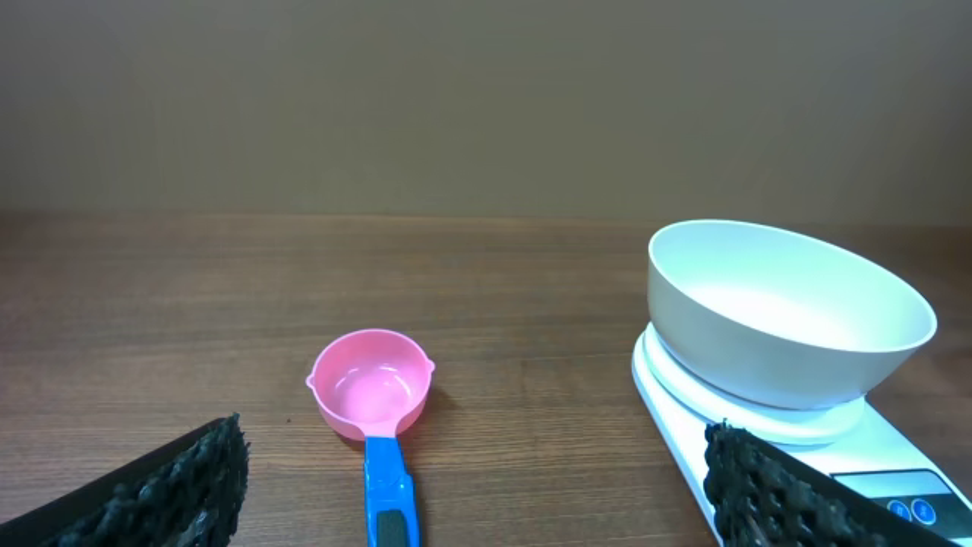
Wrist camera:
- If a marble started at the scale at pixel (842, 439) and rolled straight toward the left edge of the photo, would it cross the photo's centre line?
- Yes
- Would you need to subtract from the scale at pixel (842, 439)'s x-coordinate to reach the centre's x?
- Yes
